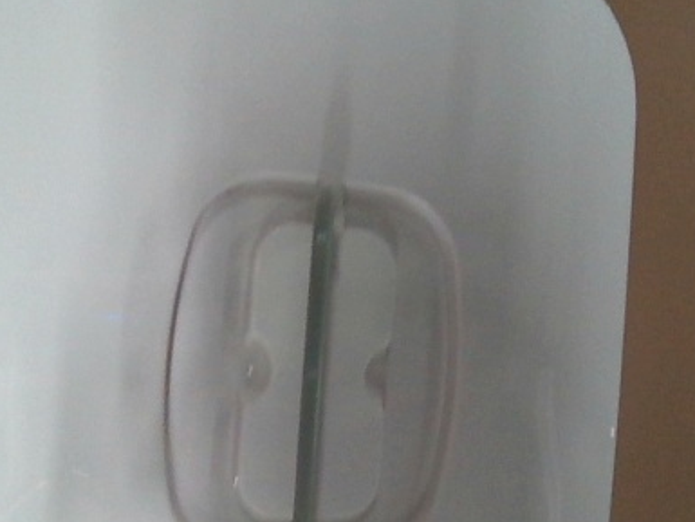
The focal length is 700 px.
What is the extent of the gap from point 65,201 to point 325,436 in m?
0.11

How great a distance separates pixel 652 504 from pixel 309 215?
30.6cm

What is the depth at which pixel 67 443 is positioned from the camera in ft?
0.67

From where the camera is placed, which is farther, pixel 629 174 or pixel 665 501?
pixel 665 501

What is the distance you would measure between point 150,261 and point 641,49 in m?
0.34

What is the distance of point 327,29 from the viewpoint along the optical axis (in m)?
0.24

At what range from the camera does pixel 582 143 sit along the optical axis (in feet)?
0.86

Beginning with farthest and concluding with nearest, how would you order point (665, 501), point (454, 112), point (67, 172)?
1. point (665, 501)
2. point (454, 112)
3. point (67, 172)

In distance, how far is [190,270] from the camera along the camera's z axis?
0.733 feet

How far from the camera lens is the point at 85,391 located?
20.9 cm

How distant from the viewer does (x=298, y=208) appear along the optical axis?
0.24 metres

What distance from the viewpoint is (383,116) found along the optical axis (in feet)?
0.80

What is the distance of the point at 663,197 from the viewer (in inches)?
16.81

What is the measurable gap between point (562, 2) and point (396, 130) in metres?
0.08

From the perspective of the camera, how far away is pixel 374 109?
0.800 feet

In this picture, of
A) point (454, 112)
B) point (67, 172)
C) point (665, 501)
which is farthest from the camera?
point (665, 501)

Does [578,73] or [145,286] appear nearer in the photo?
[145,286]

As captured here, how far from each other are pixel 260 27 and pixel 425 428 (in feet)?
0.48

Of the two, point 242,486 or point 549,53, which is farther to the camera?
point 549,53

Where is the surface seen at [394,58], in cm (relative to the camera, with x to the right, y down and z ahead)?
(1.6, -6.9, 24.7)

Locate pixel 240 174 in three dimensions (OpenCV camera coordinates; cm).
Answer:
(-3.5, -2.8, 23.0)

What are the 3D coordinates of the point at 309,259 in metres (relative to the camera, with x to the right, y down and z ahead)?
(-0.013, 0.000, 0.237)

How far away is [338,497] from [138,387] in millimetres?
78
